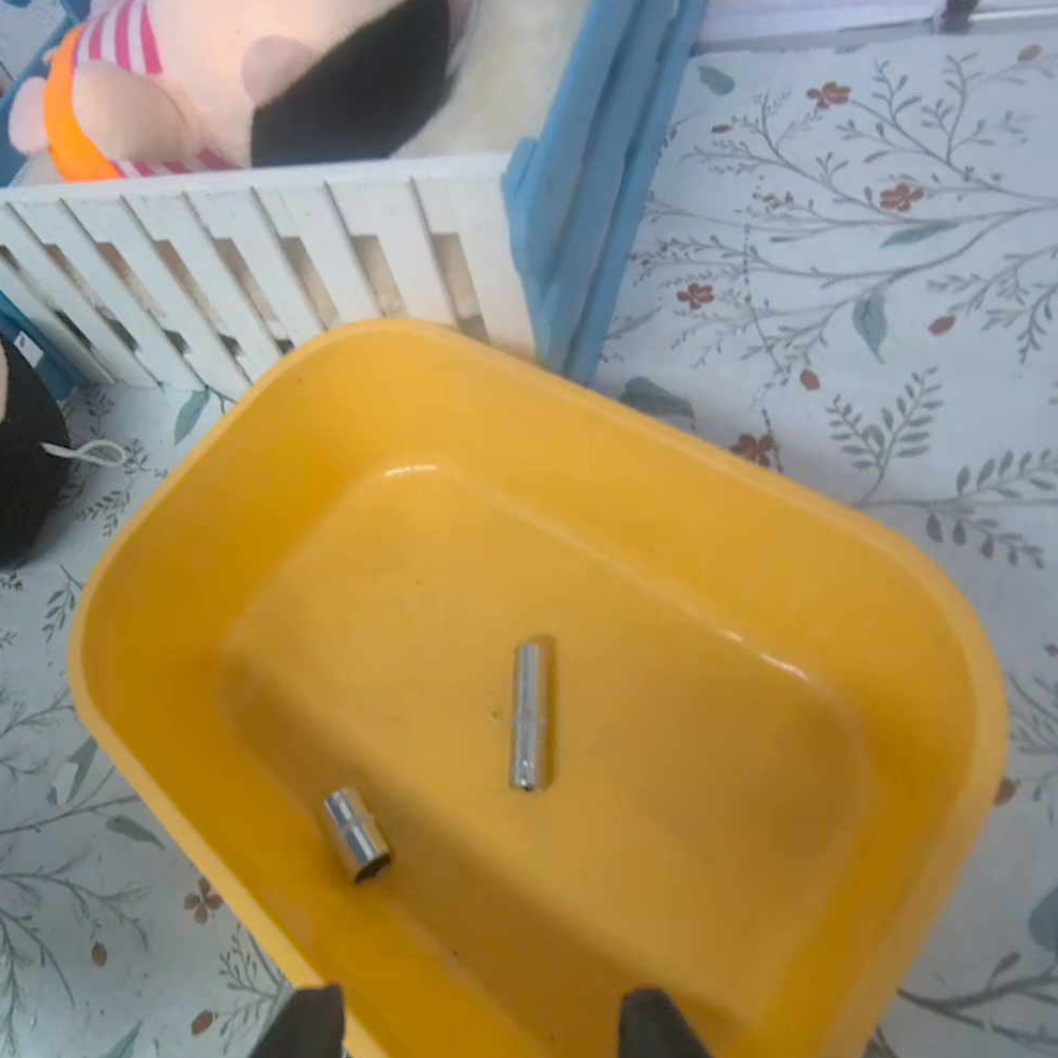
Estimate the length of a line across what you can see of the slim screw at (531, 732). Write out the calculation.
Real span ≈ 4.8 cm
Edge pixels: (529, 792), (535, 640)
Span in pixels = sqrt((535 - 529)^2 + (792 - 640)^2) = 152 px
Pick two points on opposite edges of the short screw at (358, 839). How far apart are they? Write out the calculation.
Real span ≈ 2.8 cm
Edge pixels: (335, 793), (376, 875)
Span in pixels = sqrt((376 - 335)^2 + (875 - 793)^2) = 92 px
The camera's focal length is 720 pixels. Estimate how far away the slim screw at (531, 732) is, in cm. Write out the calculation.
Distance from the camera = focal length * real span / span in pixels = 720 * 4.8 / 152 = 22.7 cm
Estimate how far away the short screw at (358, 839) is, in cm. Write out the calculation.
Distance from the camera = focal length * real span / span in pixels = 720 * 2.8 / 92 = 21.9 cm
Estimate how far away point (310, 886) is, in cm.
21.2
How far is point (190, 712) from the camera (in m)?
0.27
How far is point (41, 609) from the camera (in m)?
0.34
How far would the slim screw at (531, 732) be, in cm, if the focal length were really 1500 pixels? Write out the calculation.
Distance from the camera = focal length * real span / span in pixels = 1500 * 4.8 / 152 = 47.4 cm
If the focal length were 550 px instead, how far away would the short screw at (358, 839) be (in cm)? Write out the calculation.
Distance from the camera = focal length * real span / span in pixels = 550 * 2.8 / 92 = 16.7 cm
